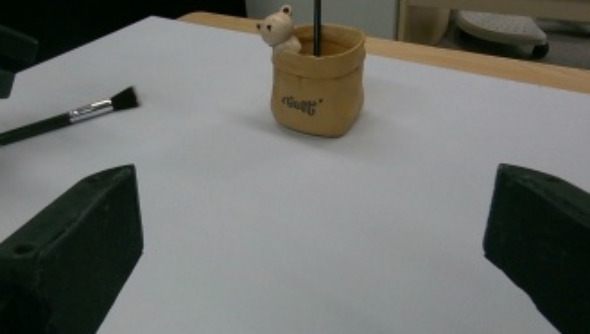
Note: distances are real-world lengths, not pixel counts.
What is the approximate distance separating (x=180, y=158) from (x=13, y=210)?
0.138 metres

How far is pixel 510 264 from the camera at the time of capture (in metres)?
0.092

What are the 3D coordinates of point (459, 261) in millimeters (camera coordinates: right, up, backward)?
(98, -56, -237)

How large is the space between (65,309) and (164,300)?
18.1 centimetres

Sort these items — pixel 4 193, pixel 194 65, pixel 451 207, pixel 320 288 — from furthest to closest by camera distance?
pixel 194 65
pixel 4 193
pixel 451 207
pixel 320 288

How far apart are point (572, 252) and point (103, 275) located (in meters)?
0.090

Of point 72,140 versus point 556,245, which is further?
point 72,140

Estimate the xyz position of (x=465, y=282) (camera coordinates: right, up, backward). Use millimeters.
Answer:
(96, -65, -226)

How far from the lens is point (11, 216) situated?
29.9 centimetres

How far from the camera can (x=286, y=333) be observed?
0.211 m

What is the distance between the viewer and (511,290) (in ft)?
0.724

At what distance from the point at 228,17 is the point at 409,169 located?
20.53 inches

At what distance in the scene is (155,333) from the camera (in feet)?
0.707

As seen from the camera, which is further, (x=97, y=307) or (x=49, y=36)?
(x=49, y=36)

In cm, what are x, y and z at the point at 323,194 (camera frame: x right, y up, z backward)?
(2.1, -2.0, -29.0)

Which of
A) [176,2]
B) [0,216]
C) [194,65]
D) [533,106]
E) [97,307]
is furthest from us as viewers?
[176,2]

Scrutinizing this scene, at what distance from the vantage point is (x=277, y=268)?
24.3 centimetres

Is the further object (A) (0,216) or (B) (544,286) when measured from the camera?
(A) (0,216)

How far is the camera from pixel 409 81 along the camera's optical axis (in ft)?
1.347

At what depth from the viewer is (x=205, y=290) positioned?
235 mm

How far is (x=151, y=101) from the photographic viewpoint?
42.7 cm

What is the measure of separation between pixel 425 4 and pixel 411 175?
1.359 metres

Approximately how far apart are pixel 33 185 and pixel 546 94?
0.470 meters
